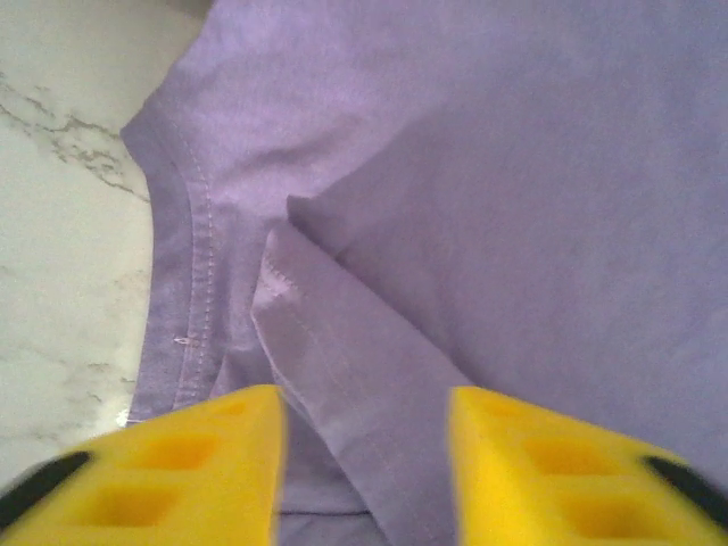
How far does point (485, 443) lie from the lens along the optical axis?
0.069 m

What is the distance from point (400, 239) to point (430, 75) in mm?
55

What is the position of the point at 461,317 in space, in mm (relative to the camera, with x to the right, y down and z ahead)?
(38, 18, 169)

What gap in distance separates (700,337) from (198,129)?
0.718 ft

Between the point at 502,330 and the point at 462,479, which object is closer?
the point at 462,479

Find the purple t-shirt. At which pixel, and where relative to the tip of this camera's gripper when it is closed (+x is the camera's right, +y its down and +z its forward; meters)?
(512, 171), offset (0.053, -0.066, 0.064)

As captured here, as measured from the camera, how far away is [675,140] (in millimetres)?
168

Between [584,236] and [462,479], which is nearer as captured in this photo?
[462,479]

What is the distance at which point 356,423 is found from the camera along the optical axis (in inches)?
6.06

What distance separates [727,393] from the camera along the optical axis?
0.203 m

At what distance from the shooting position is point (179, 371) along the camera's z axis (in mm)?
154

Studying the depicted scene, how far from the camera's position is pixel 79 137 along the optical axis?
0.434 ft

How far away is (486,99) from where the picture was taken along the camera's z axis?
152 mm

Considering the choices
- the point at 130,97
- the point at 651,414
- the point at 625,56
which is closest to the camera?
the point at 130,97

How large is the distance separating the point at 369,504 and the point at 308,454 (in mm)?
28

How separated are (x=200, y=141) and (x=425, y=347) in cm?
10.0

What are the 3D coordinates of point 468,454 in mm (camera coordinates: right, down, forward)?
(19, 33, 80)

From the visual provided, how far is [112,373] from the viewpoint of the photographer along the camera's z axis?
151mm
